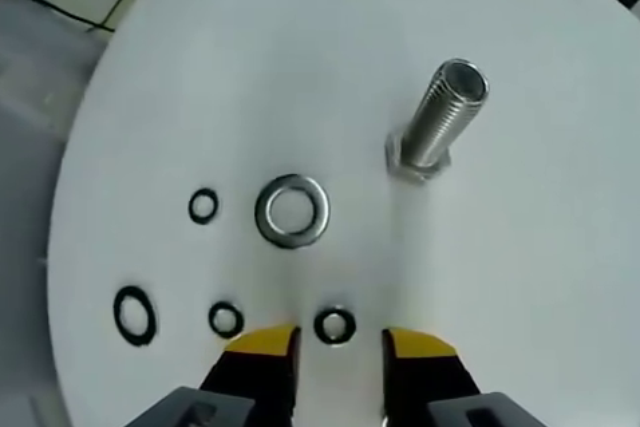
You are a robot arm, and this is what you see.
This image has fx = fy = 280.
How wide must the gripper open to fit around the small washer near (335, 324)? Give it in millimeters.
It's about 19 mm across.
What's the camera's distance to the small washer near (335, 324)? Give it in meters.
Somewhere near 0.125 m.
